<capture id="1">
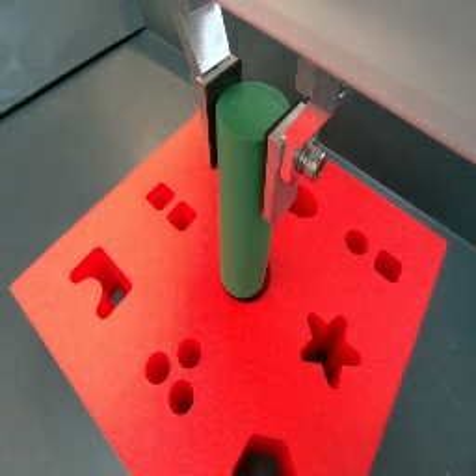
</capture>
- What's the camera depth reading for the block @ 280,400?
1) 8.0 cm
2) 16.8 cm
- 2
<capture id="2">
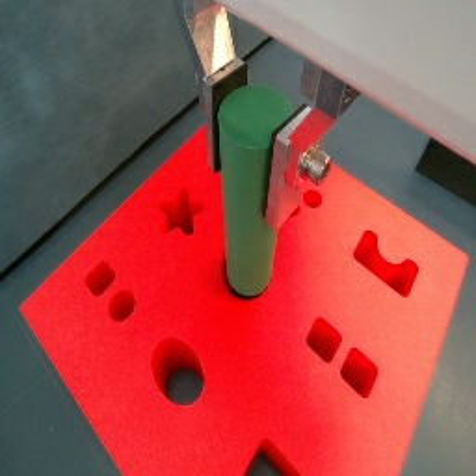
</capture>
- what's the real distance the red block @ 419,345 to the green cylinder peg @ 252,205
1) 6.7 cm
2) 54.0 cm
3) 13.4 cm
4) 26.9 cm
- 3
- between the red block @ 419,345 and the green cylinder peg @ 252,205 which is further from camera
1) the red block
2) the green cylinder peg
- 1
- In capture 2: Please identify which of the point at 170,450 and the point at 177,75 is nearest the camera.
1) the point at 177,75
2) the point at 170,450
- 2
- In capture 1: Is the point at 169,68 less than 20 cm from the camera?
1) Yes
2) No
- 2
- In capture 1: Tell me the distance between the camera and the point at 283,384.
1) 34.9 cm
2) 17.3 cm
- 2
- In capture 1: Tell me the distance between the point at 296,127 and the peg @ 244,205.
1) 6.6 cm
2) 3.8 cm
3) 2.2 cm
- 2
